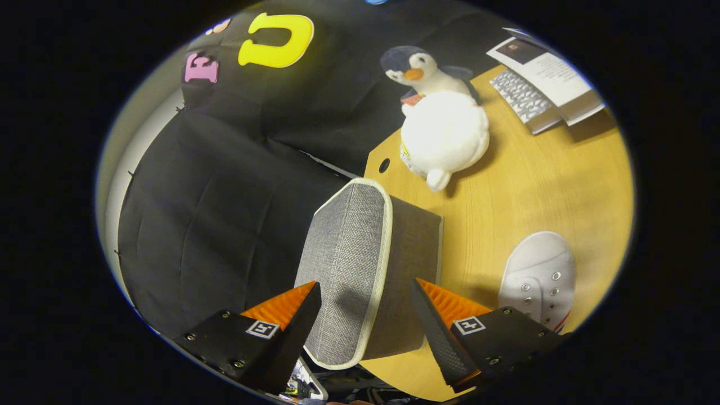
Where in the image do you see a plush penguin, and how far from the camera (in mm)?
[444,129], 218 mm

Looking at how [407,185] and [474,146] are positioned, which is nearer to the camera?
[474,146]

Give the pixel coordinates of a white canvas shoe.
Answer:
[537,279]

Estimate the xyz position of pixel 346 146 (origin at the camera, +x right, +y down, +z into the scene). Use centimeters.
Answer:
(-9.6, -34.3, 82.1)

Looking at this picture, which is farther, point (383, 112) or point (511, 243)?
point (383, 112)

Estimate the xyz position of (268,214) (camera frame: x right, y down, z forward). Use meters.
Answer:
(-0.473, 0.023, 0.805)

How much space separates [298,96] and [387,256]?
0.703m

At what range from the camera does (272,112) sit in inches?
24.82

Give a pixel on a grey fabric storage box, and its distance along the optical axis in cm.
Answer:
[360, 253], 17.9 cm

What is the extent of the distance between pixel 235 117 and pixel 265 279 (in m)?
0.953

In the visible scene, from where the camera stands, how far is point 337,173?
103.9cm

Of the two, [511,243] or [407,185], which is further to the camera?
[407,185]

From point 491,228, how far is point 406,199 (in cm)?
23.0

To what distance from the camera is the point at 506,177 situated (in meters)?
0.203

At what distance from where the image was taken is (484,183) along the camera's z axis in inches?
9.38

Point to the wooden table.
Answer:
[535, 186]

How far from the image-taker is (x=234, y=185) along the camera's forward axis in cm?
74.2

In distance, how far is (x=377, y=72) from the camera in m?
0.392

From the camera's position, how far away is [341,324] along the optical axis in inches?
5.86

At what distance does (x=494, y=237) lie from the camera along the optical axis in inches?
7.75

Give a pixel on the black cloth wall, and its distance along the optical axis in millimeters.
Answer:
(225, 197), 710 millimeters

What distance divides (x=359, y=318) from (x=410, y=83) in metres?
0.404
